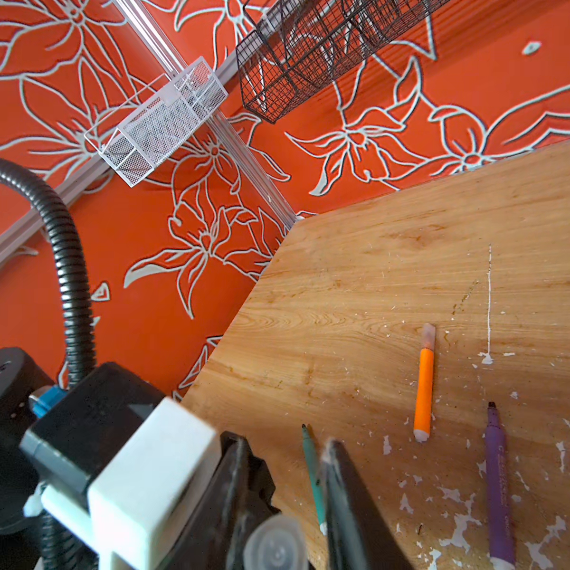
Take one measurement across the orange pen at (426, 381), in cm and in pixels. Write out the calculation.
True size ~ 13.4 cm
Edge pixels: (421, 442), (431, 324)
Size in the image = sqrt((431 - 421)**2 + (442 - 324)**2) = 118 px
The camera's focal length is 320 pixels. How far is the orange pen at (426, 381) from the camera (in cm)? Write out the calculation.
Distance from the camera = focal length * true size / size in the image = 320 * 13.4 / 118 = 36.3 cm
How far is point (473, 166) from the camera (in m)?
0.60
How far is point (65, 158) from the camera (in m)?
0.62
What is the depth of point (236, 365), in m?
0.65
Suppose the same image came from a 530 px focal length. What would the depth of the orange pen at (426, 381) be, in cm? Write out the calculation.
Distance from the camera = focal length * true size / size in the image = 530 * 13.4 / 118 = 60.2 cm
